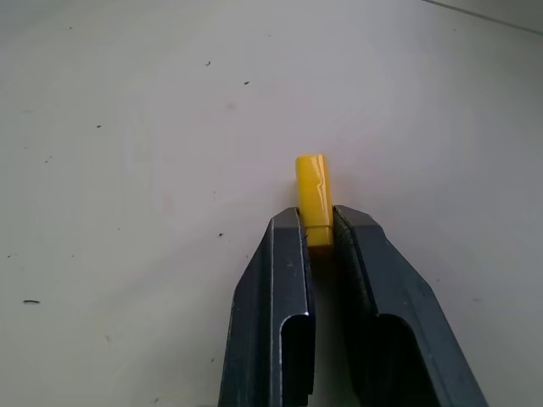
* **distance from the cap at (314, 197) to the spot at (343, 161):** 3.5 cm
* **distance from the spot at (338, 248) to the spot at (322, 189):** 1.9 cm
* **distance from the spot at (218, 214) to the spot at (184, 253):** 1.8 cm
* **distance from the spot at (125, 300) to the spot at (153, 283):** 1.0 cm
